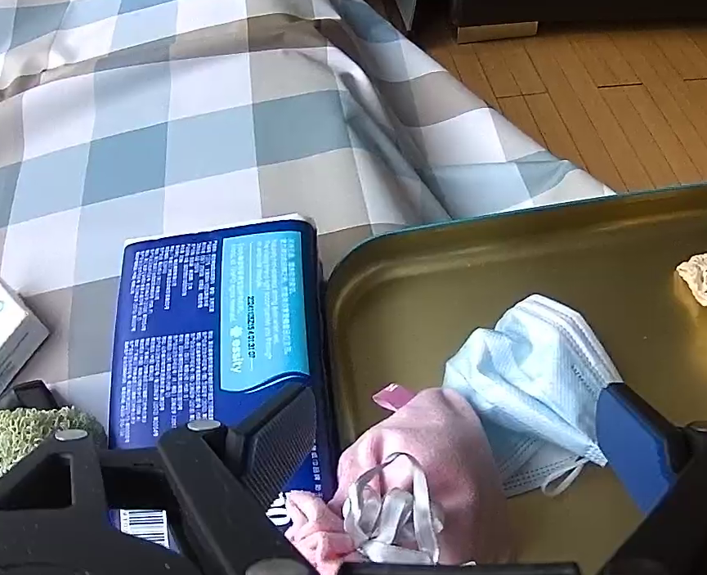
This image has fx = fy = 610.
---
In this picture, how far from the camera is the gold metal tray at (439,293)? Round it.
31 cm.
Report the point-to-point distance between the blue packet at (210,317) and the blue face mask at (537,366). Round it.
14 cm.
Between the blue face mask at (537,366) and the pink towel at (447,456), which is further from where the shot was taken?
The blue face mask.
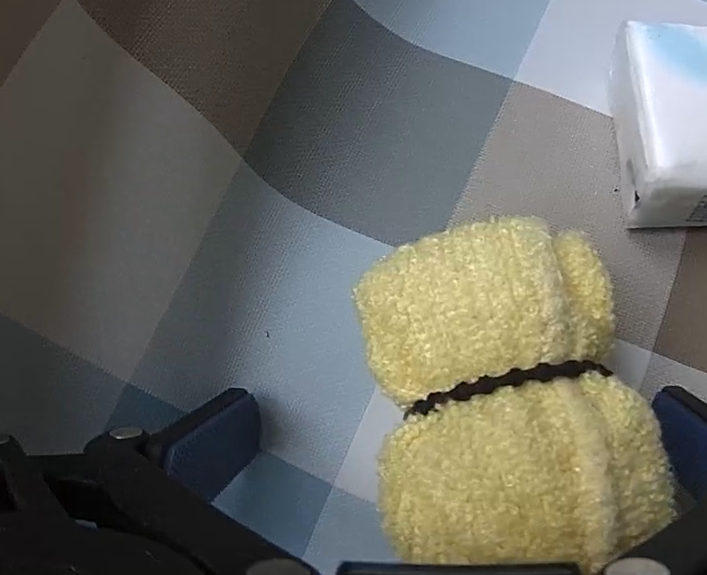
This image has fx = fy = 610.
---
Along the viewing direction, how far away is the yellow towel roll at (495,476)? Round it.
10 cm.
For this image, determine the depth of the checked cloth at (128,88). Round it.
12 cm.
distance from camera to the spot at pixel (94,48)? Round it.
11 cm.
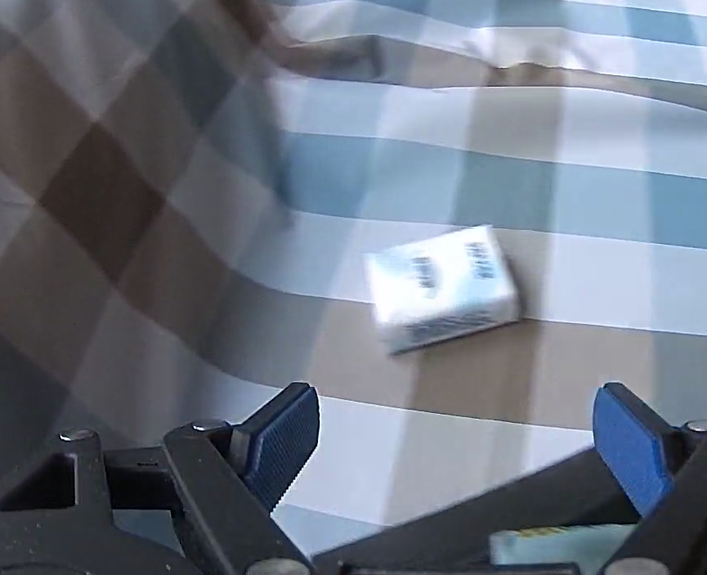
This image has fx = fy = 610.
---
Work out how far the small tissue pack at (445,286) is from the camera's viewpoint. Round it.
31 cm.
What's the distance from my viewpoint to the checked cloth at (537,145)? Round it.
38 cm.
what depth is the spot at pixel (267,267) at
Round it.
37 cm.
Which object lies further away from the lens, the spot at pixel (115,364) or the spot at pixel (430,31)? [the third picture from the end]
The spot at pixel (430,31).
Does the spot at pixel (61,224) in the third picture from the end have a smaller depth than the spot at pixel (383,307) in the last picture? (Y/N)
N.
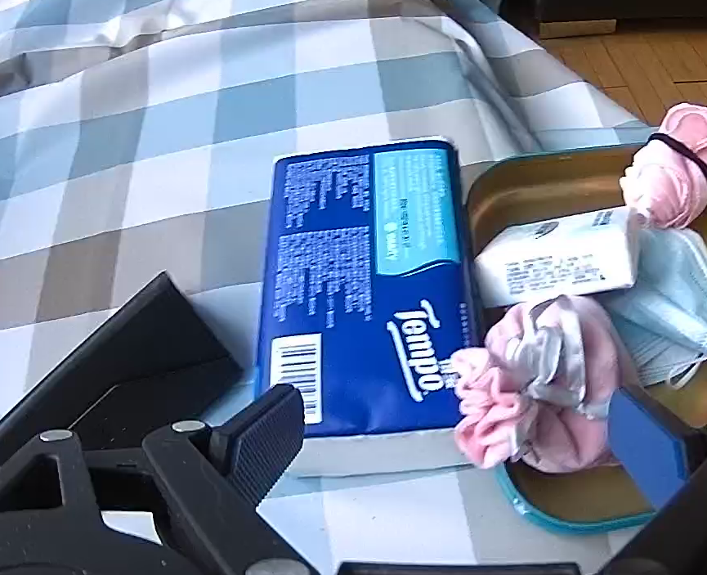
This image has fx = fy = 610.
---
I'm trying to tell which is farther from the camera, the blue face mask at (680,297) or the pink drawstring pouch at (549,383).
The blue face mask.
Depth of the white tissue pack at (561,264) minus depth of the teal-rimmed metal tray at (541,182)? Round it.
-8 cm.
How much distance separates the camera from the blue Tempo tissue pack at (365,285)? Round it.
26 cm.
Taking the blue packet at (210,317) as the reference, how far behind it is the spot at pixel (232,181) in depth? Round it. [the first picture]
12 cm.
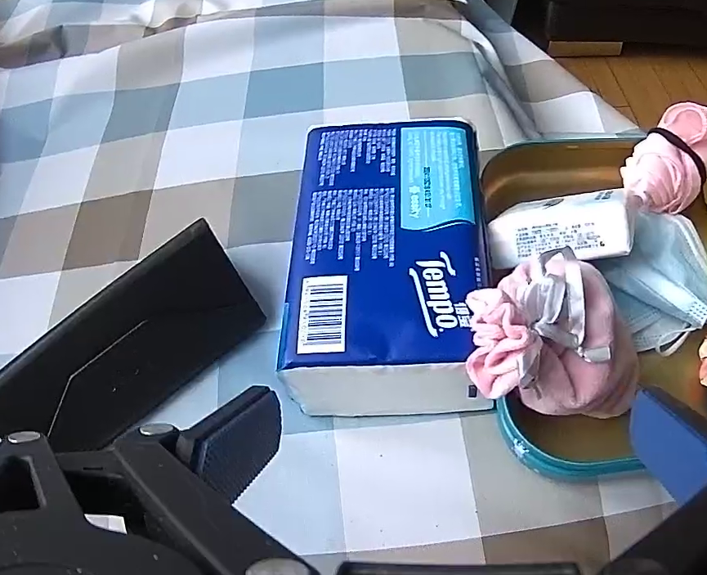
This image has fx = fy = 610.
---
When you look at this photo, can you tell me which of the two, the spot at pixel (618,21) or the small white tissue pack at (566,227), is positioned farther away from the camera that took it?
The spot at pixel (618,21).
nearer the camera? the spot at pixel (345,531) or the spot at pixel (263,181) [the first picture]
The spot at pixel (345,531).
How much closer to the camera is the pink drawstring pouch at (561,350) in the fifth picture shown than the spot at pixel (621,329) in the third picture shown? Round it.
6 cm.
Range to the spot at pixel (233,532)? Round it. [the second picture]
7 cm.
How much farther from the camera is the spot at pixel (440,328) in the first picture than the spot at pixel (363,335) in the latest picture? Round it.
4 cm.
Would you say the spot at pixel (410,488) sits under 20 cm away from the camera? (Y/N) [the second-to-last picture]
N.
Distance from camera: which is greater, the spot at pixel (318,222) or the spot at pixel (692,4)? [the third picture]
The spot at pixel (692,4).
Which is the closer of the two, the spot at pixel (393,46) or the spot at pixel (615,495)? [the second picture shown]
The spot at pixel (615,495).
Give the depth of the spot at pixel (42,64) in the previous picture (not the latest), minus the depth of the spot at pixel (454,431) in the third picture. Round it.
21 cm.
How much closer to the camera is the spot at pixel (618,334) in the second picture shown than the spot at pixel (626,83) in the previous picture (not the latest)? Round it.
78 cm.
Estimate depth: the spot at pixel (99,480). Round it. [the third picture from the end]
8 cm.
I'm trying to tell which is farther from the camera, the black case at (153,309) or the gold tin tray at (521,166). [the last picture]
The gold tin tray.
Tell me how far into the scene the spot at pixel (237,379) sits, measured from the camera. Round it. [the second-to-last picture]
31 cm.
